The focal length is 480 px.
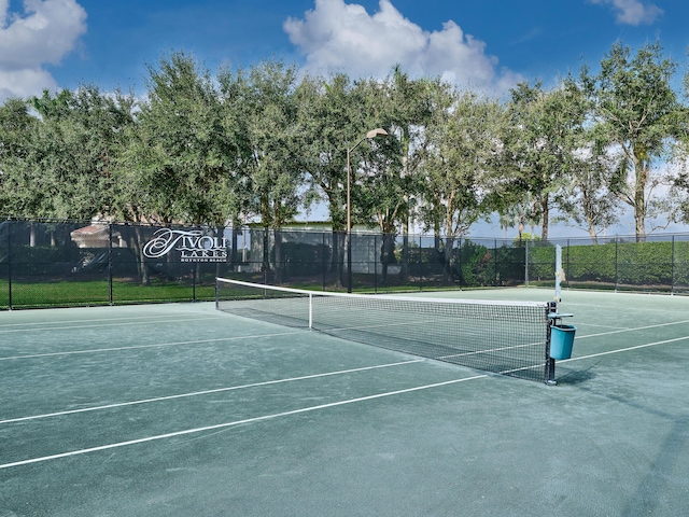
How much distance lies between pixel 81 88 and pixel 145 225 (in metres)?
13.1

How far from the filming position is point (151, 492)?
3.25 meters

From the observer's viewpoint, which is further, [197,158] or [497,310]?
[197,158]

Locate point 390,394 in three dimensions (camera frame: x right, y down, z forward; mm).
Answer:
(536, 1595, 5645)

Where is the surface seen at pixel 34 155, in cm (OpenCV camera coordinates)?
(-1510, -502, 2352)

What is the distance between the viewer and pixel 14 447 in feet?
13.4

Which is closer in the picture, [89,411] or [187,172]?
[89,411]

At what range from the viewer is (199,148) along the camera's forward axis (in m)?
21.4

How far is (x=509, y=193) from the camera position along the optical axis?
104 feet

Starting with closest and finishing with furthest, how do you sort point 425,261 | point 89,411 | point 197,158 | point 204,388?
point 89,411 → point 204,388 → point 197,158 → point 425,261

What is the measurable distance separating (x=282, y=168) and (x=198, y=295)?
23.4 feet

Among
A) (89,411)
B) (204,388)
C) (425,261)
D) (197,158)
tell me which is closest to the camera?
(89,411)

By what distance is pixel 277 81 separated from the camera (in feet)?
76.8

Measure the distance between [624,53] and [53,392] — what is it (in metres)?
35.3

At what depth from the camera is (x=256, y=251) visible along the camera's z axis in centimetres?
1950

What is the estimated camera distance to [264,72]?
2339 cm

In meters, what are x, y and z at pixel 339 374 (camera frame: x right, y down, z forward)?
(-0.07, 1.59, 6.64)

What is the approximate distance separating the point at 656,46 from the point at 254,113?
2472 centimetres

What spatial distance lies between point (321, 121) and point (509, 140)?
14.1 m

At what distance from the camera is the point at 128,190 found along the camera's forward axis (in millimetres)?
21812

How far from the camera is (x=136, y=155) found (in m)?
21.5

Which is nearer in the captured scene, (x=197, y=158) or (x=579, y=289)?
(x=197, y=158)

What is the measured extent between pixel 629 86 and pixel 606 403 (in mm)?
30899
